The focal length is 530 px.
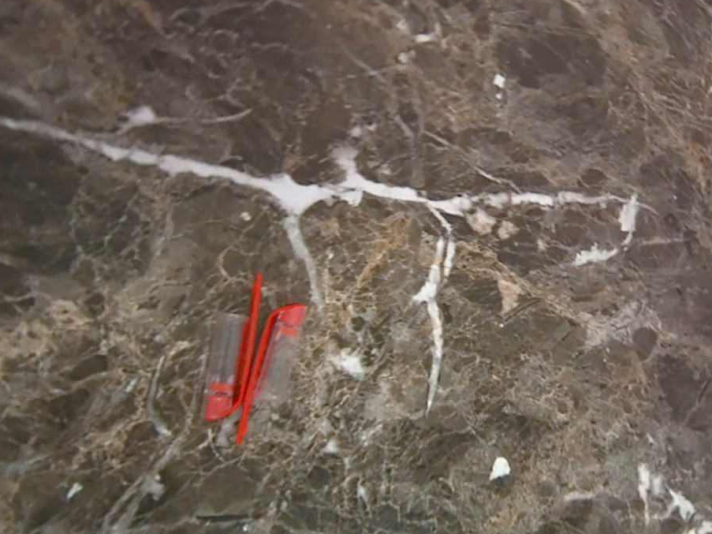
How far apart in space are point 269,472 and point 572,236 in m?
0.170

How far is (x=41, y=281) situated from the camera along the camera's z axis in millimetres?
210

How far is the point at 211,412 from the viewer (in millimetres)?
207

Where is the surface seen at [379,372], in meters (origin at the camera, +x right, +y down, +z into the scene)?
(0.012, 0.042, 0.227)

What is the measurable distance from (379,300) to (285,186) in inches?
2.27

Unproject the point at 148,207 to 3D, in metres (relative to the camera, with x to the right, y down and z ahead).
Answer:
(-0.071, -0.020, 0.219)

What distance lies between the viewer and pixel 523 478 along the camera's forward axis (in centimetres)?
23.3

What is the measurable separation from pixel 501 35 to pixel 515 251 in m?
0.104

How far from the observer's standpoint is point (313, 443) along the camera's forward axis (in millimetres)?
218

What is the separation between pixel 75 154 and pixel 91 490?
0.108 metres

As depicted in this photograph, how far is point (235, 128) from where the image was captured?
0.751 feet

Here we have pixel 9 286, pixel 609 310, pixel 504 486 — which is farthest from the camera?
pixel 609 310

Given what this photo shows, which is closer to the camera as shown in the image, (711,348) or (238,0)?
(238,0)

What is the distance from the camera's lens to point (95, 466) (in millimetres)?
206

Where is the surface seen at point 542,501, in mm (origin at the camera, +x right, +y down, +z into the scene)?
(87, 103, 233)

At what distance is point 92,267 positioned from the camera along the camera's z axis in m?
0.213

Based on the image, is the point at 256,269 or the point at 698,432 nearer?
the point at 256,269

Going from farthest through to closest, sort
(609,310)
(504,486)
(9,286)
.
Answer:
(609,310), (504,486), (9,286)

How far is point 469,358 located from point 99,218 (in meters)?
0.149

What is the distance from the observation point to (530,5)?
0.872ft

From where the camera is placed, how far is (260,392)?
0.214 metres

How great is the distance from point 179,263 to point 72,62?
0.248 feet
